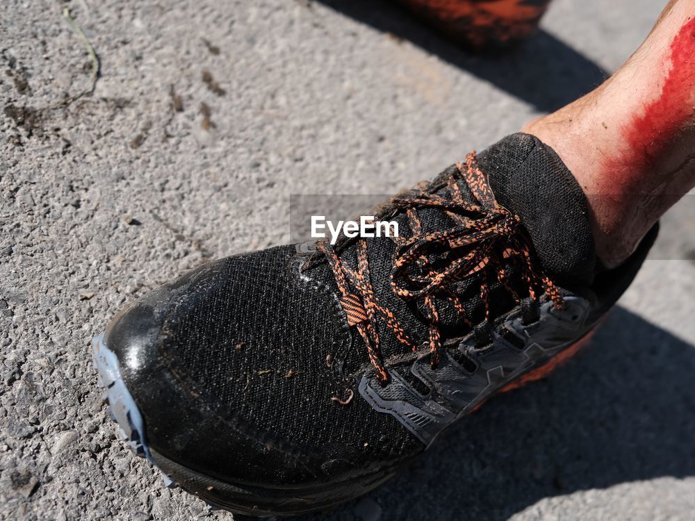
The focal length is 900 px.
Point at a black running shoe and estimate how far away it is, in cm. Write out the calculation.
Pixel: (360, 338)
Edges: (128, 440), (654, 235)
Size in pixels = sqrt((654 - 128)^2 + (440 - 235)^2) = 565 px
Physical size ≈ 26.0 cm
Depth = focal length * physical size / size in pixels = 900 * 26.0 / 565 = 41.4 cm
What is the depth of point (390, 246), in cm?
42.7
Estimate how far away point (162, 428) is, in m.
0.378
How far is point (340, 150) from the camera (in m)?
0.559
